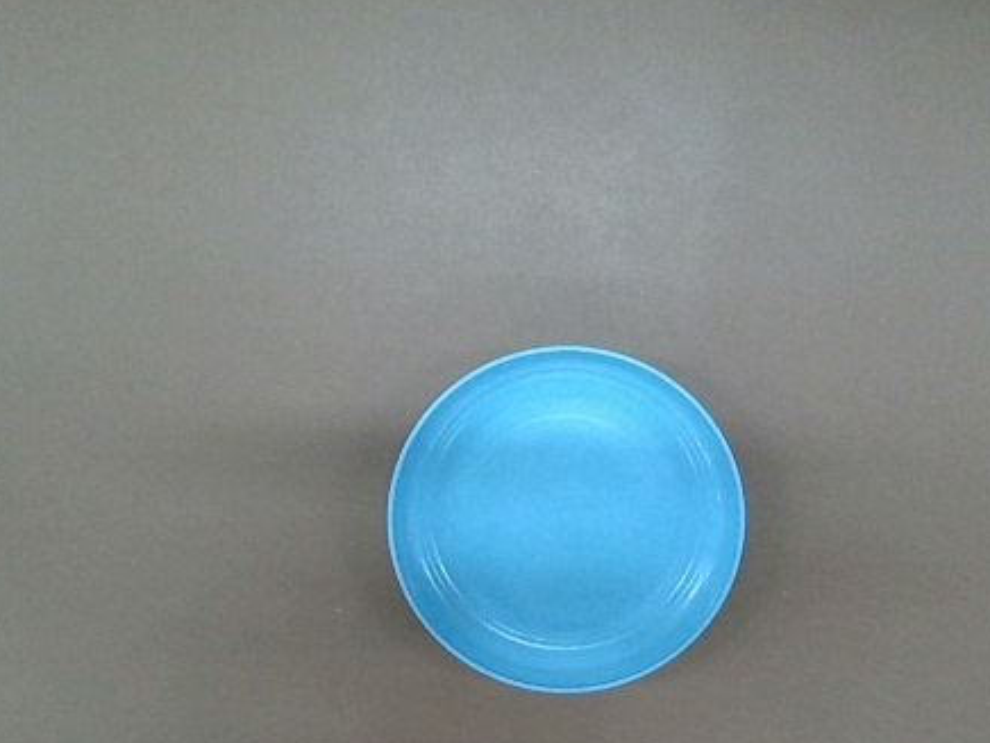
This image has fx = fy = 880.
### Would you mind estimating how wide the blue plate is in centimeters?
Edge to edge, the blue plate spans 19.8 centimeters.

